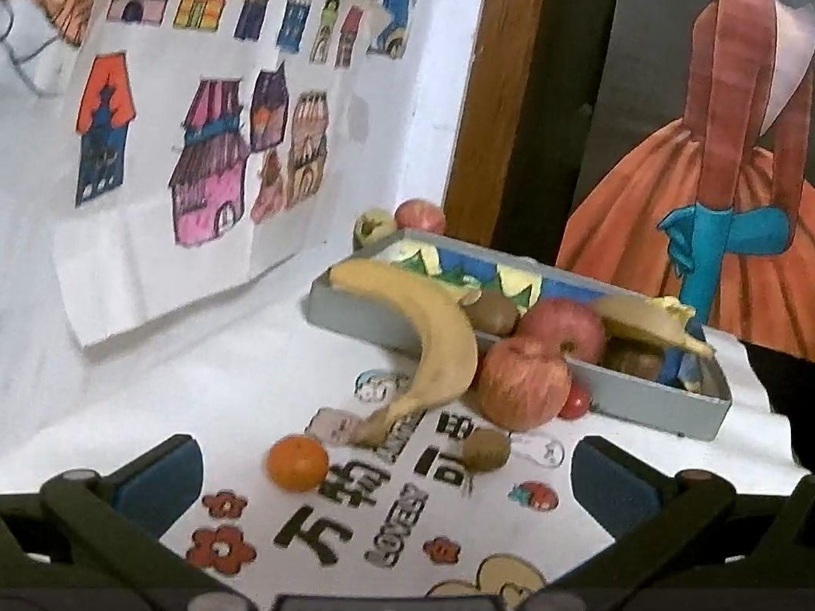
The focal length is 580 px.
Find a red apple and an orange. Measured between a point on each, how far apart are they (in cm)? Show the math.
Red apple: at (526, 380), depth ≈ 35.2 cm
Orange: at (297, 465), depth ≈ 27.6 cm
Gap across the image ≈ 13.6 cm
Depth gap = 35.2 - 27.6 = 7.6 cm
Straight-line distance = √(gap across the image² + depth gap²) = √(13.6² + 7.6²) = 15.6 cm
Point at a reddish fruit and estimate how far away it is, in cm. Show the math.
Position in the image: (422, 215)
Opposite edges: (395, 211), (445, 219)
Size in pixels = √((445 - 395)² + (219 - 211)²) = 51 px
Physical size ≈ 6.4 cm
Distance = focal length · physical size / size in pixels = 580 · 6.4 / 51 = 72.8 cm
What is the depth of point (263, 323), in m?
0.455
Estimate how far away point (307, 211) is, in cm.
52.3
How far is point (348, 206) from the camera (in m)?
0.642
